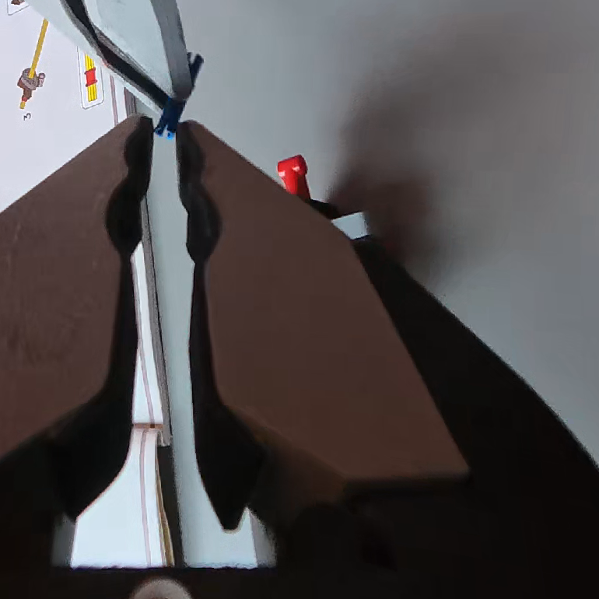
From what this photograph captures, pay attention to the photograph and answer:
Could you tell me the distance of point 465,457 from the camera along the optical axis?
0.075m

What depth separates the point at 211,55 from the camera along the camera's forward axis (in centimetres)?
25.5

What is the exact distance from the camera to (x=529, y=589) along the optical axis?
0.219 ft

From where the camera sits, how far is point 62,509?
7.4 centimetres

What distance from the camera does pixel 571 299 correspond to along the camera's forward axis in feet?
0.705

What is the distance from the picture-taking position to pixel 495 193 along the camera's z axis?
22.0 cm

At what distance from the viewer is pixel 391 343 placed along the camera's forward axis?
3.37 inches
